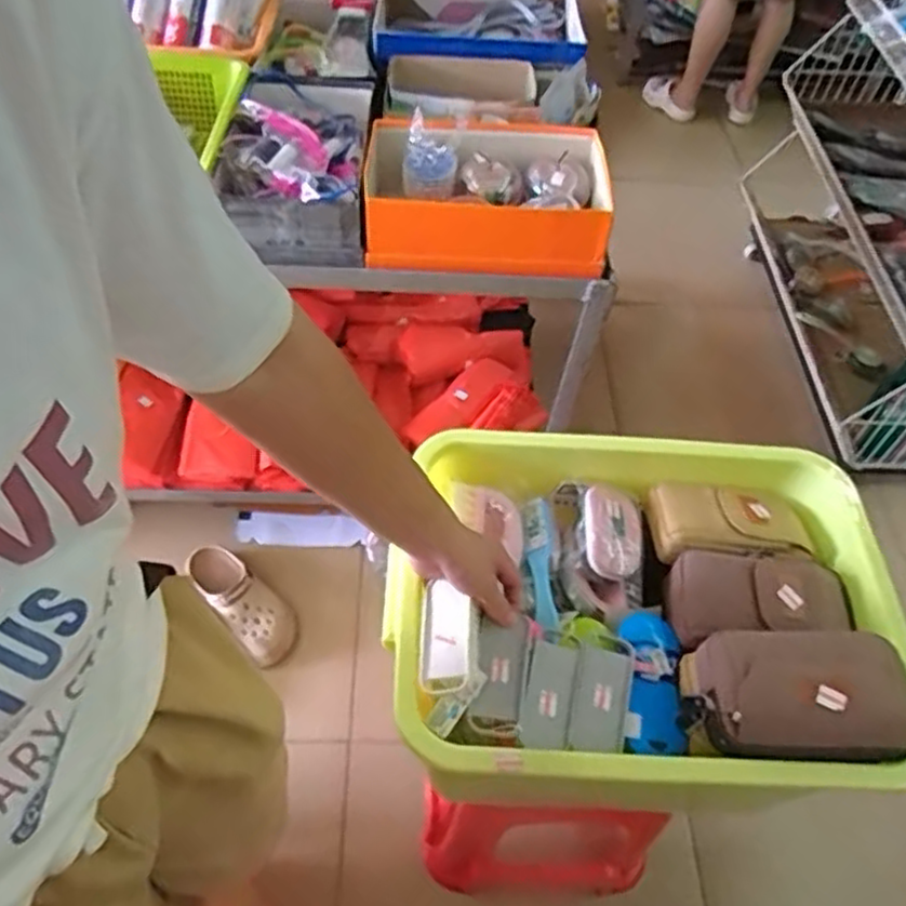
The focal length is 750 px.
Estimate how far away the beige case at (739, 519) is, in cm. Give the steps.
Opposite edges: (648, 526), (799, 516)
Actual size ~ 17.4 cm
Size in the image = sqrt((799 - 648)**2 + (526 - 516)**2) = 151 px
Distance = focal length * actual size / size in the image = 750 * 17.4 / 151 = 86.4 cm
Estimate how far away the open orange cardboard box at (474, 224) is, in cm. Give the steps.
Opposite edges: (364, 191), (613, 204)
Actual size ~ 35.4 cm
Size in the image = sqrt((613 - 364)**2 + (204 - 191)**2) = 249 px
Distance = focal length * actual size / size in the image = 750 * 35.4 / 249 = 106.6 cm
